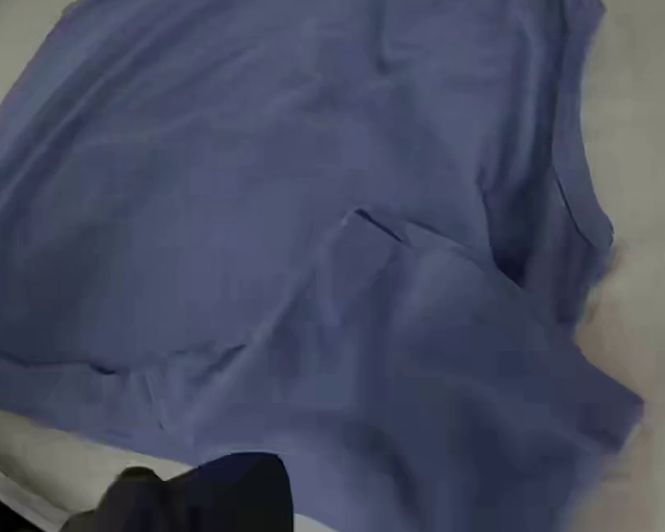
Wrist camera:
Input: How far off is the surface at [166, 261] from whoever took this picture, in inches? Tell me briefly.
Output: Along the camera's viewing axis, the surface at [166, 261] is 10.8 inches out.
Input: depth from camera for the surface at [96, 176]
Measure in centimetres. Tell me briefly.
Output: The camera is separated from the surface at [96, 176] by 33.7 centimetres.
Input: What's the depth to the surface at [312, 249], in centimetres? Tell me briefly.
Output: The range from the camera to the surface at [312, 249] is 24.2 centimetres.
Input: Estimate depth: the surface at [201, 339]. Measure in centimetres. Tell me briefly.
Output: The surface at [201, 339] appears at a camera distance of 24.7 centimetres.
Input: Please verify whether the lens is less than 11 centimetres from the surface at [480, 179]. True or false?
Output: False.
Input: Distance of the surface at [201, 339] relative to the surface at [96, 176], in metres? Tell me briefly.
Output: The distance of the surface at [96, 176] from the surface at [201, 339] is about 0.179 metres.
